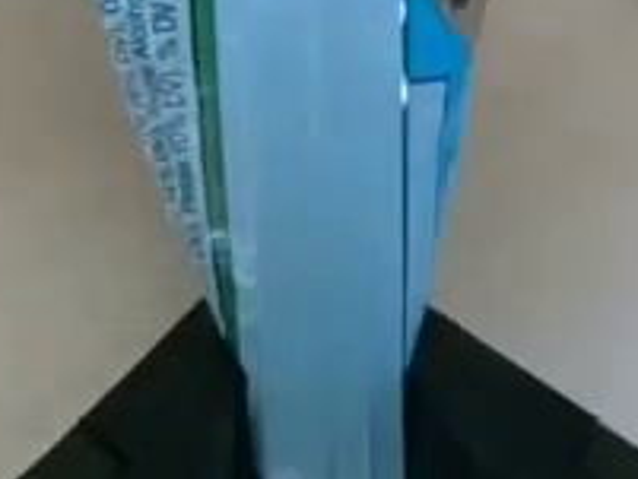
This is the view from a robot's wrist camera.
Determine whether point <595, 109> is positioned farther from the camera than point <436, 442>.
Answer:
yep
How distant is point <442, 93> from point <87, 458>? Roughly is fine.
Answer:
about 36 mm
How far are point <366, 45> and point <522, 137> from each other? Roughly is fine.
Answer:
about 65 mm
